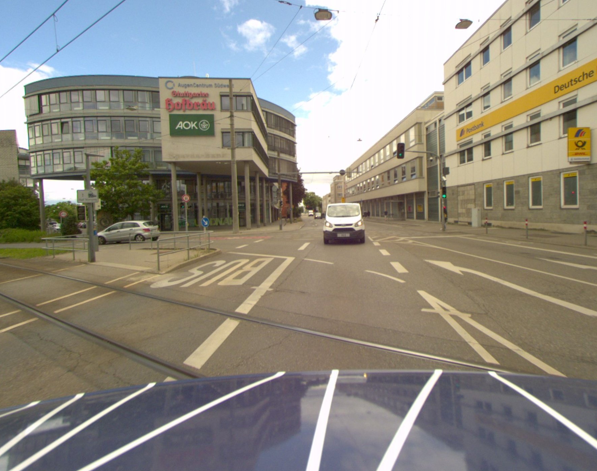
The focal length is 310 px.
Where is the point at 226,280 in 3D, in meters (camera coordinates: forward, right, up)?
(8.33, -1.79, -1.14)

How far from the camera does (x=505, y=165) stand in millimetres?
18713

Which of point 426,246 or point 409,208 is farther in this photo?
point 409,208

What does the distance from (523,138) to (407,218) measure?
2414 centimetres

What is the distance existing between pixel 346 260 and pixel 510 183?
1564 cm

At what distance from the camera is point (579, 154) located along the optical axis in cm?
1256

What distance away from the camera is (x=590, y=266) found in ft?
24.4

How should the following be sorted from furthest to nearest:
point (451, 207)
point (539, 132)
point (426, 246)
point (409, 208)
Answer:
point (409, 208)
point (451, 207)
point (539, 132)
point (426, 246)

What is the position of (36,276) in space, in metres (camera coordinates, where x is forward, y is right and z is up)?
(11.20, -8.38, -1.28)

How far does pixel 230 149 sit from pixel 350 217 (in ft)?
60.8

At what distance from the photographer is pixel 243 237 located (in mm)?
24235

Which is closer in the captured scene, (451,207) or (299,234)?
(299,234)

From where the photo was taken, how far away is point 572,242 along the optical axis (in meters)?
11.8

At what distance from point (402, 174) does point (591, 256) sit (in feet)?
107

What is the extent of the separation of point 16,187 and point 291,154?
39890 mm

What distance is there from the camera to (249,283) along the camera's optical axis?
25.6 ft

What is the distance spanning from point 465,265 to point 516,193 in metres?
13.8

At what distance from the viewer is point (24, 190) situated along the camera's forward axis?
4663 cm

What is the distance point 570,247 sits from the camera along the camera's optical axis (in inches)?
419

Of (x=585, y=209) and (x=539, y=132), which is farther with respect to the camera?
(x=539, y=132)

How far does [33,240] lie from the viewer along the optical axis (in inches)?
1356

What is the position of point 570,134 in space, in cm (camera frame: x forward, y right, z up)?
(1256, 1276, 471)

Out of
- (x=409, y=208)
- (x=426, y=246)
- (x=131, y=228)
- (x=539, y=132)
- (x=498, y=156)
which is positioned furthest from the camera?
(x=409, y=208)
